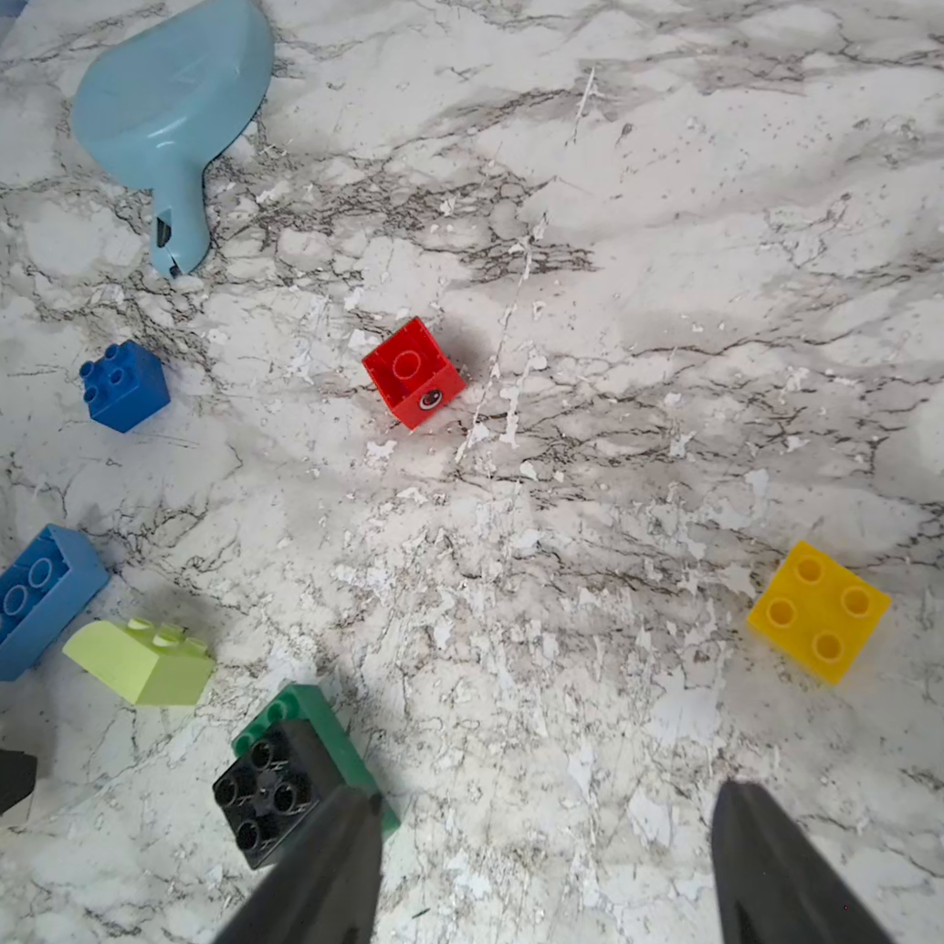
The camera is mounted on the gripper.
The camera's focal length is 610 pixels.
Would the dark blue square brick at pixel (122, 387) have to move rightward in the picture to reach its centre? yes
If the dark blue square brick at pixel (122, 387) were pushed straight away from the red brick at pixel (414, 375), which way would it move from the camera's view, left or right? left
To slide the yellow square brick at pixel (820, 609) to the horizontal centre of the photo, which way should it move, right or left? left
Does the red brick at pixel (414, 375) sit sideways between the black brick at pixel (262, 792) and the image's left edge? no
